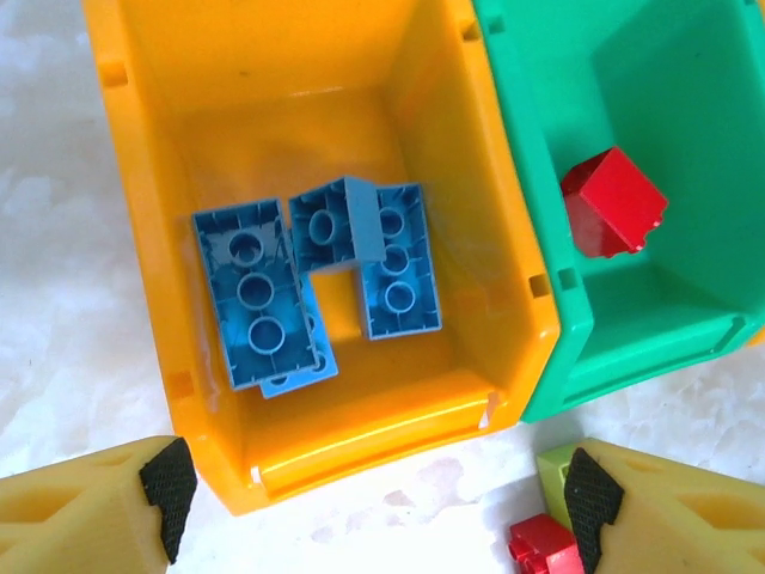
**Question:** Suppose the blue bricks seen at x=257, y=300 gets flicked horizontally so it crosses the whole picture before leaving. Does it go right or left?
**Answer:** right

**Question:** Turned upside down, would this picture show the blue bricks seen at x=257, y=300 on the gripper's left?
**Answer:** no

